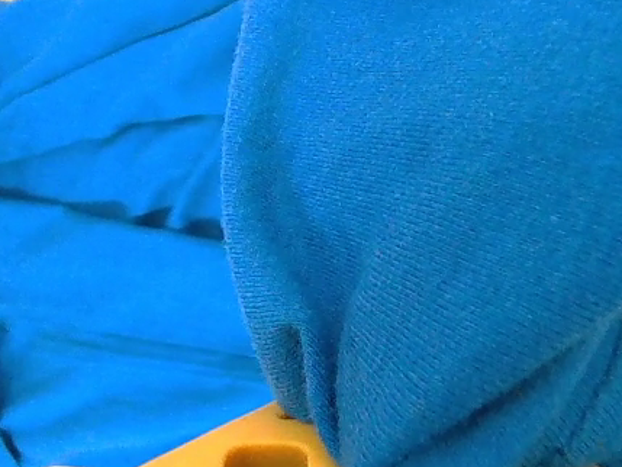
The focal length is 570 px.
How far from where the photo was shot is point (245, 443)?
0.07m

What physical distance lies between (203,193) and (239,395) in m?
0.10

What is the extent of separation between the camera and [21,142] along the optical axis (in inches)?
12.00

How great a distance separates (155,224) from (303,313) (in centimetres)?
22.7

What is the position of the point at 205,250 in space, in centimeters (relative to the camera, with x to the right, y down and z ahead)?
(-4.8, 0.7, 27.1)

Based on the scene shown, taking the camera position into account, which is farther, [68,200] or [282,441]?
[68,200]

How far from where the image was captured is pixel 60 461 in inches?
12.81

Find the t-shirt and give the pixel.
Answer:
(516, 153)

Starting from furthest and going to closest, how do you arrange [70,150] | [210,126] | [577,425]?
[70,150] → [210,126] → [577,425]

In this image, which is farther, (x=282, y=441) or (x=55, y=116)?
(x=55, y=116)

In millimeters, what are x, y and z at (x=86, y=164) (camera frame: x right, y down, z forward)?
(-110, -34, 290)

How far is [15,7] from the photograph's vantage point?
0.971ft

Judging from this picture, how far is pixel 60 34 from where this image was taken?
287mm

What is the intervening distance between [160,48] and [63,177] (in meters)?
0.09

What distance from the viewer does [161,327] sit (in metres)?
0.28

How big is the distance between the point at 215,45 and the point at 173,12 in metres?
0.03

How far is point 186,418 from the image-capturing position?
28.5cm

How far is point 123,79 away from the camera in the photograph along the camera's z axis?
0.902 feet
